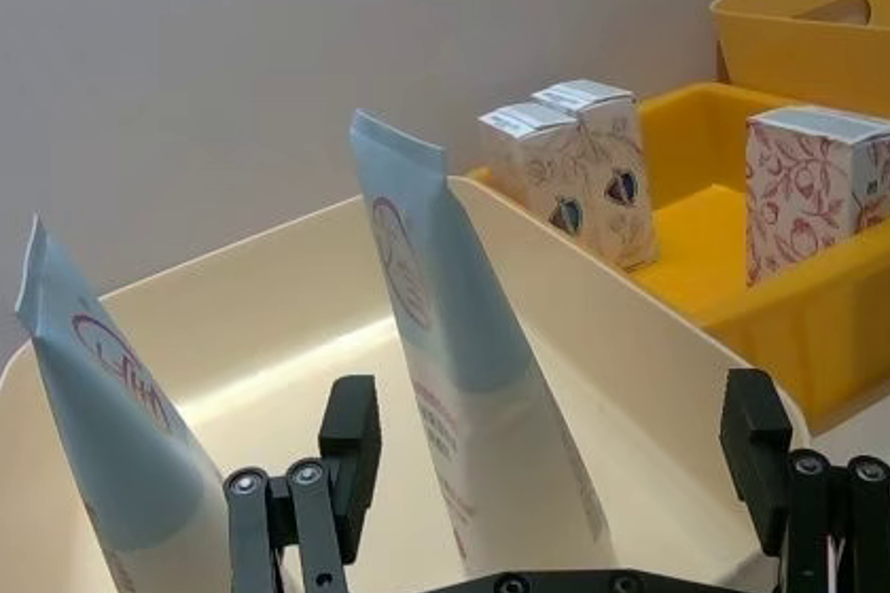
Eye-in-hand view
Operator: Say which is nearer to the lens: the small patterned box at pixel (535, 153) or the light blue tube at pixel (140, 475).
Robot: The light blue tube is nearer.
